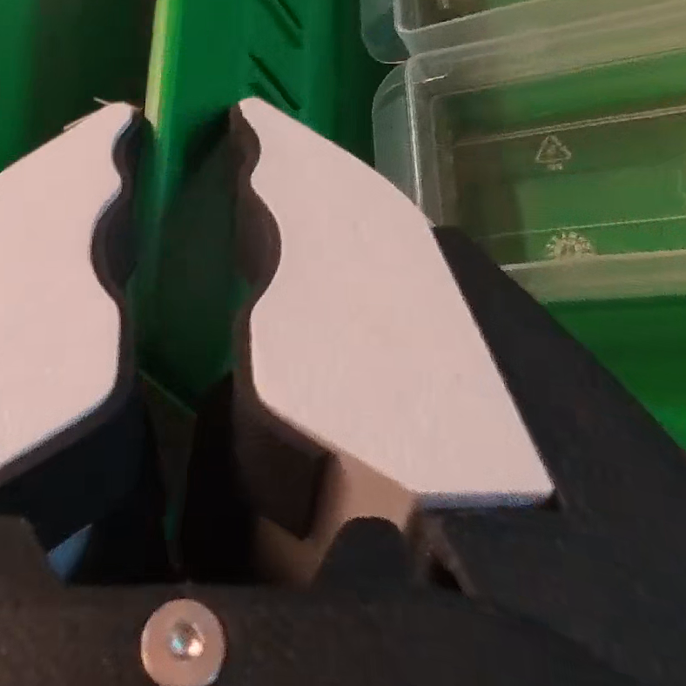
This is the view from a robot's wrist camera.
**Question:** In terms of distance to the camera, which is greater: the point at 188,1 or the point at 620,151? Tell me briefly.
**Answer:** Farther: the point at 620,151

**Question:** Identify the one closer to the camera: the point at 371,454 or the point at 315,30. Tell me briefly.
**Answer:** Looks like the point at 371,454.

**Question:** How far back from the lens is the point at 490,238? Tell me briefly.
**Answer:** Looks like 19.6cm.

